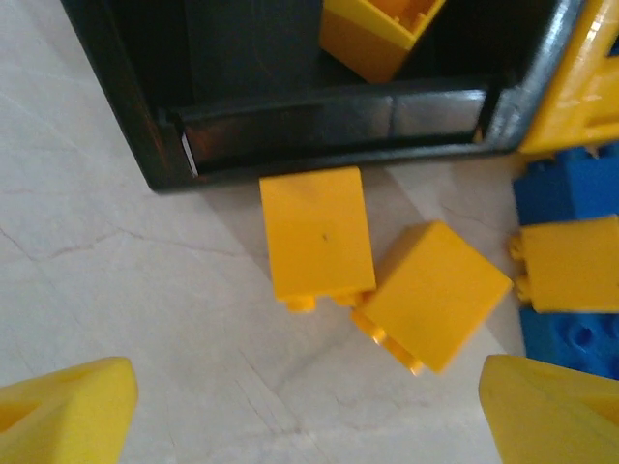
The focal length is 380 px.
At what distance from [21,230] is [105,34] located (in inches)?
3.86

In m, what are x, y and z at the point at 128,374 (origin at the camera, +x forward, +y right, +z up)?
(0.090, -0.042, -0.034)

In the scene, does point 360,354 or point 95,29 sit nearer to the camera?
point 95,29

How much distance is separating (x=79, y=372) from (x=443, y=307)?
99 millimetres

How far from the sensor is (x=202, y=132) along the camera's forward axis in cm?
10.8

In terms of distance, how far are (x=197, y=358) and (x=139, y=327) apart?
0.083 feet

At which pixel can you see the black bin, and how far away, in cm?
[329, 127], 11.3 cm

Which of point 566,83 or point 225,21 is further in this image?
point 225,21

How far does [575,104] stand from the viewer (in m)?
0.111

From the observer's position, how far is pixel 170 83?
11.6 centimetres

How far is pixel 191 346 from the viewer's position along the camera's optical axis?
14.5 cm

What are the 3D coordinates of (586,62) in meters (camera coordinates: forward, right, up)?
(0.102, 0.076, 0.046)

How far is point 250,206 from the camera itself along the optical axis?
149 mm

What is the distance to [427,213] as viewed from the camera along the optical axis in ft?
0.497

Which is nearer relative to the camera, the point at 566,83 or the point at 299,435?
the point at 566,83

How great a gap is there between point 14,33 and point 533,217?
21.4cm

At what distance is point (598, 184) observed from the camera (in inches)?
4.85

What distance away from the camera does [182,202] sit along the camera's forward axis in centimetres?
14.8
